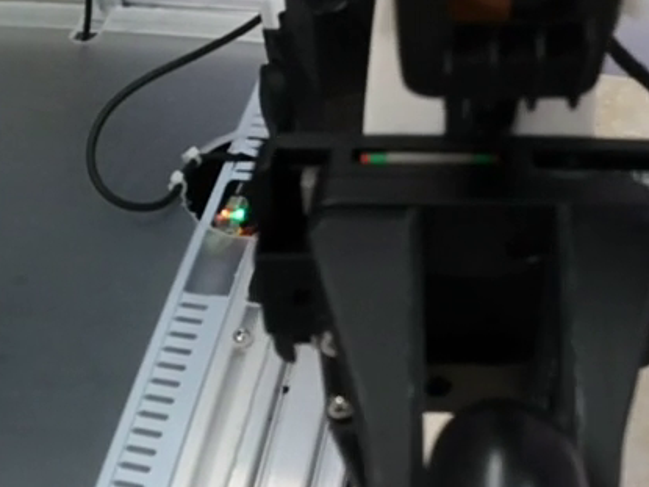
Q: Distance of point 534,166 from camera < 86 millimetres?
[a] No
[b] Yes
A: a
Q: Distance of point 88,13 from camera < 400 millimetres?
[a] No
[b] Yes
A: a
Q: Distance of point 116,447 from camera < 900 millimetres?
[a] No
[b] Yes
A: b
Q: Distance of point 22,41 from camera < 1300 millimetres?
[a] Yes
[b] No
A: a
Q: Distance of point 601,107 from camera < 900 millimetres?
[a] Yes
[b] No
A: a
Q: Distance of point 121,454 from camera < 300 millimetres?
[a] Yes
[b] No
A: b
